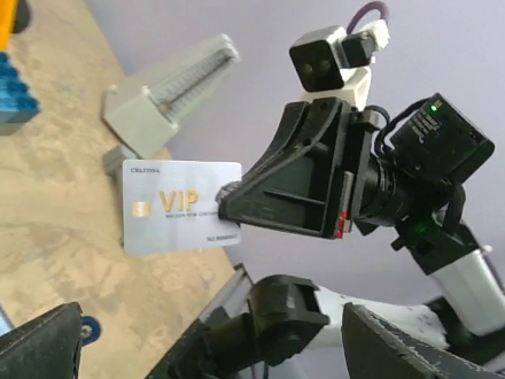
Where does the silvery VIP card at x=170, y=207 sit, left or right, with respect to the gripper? left
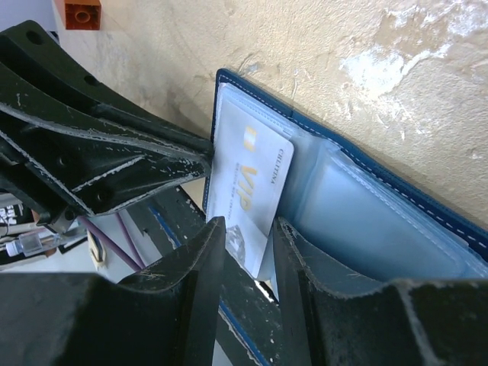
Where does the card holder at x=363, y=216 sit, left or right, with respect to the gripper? right
